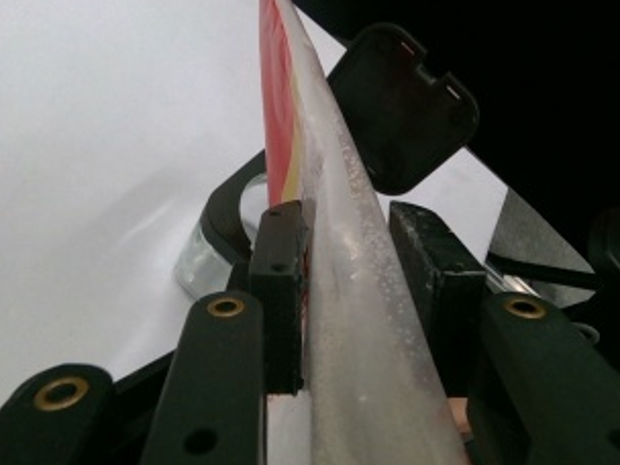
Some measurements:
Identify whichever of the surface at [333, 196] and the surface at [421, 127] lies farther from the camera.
The surface at [421, 127]

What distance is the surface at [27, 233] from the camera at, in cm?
24.2cm

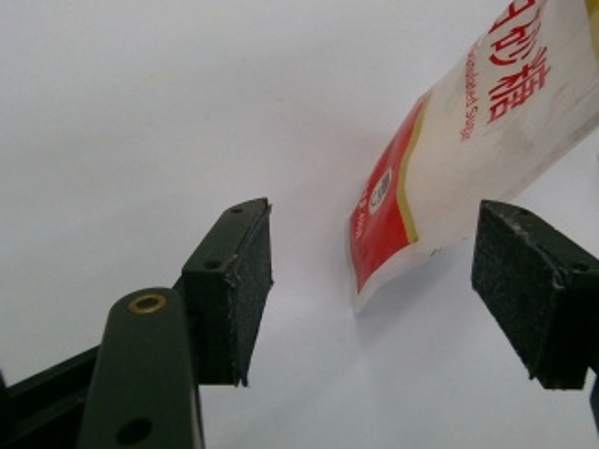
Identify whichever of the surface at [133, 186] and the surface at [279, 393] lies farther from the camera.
The surface at [133, 186]

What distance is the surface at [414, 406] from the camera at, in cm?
17.2cm

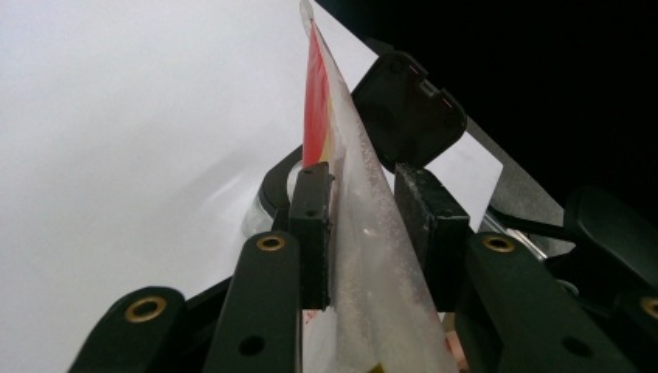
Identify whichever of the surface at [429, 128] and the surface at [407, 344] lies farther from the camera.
The surface at [429, 128]

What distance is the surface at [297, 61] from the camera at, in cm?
38.5cm

